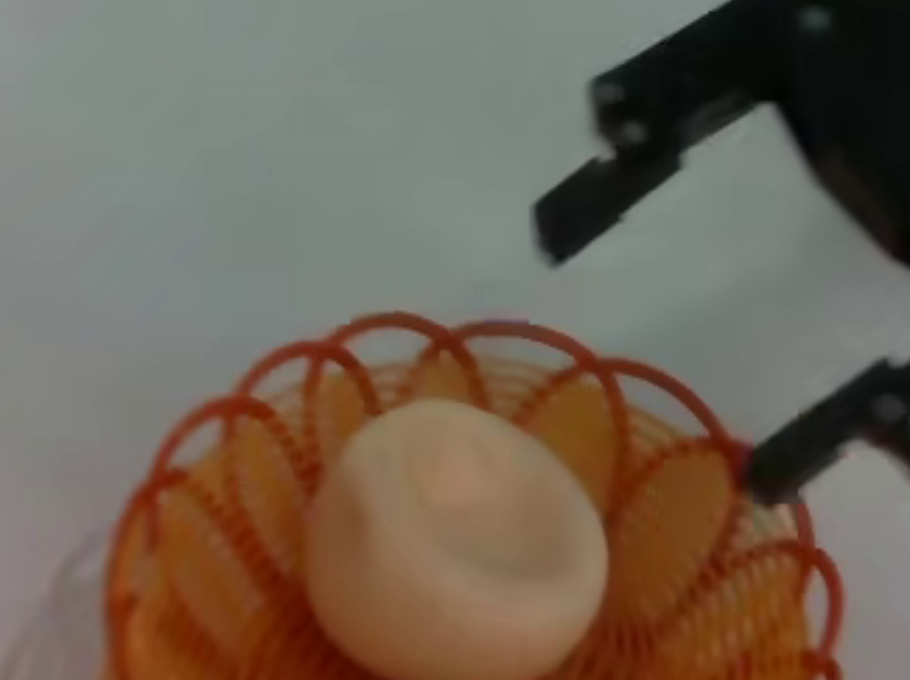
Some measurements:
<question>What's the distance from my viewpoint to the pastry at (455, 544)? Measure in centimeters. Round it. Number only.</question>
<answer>33</answer>
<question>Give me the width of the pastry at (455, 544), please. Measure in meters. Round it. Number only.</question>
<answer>0.06</answer>
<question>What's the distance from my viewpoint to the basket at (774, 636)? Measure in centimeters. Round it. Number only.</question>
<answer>36</answer>
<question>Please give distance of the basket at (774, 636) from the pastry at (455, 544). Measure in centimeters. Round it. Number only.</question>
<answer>8</answer>
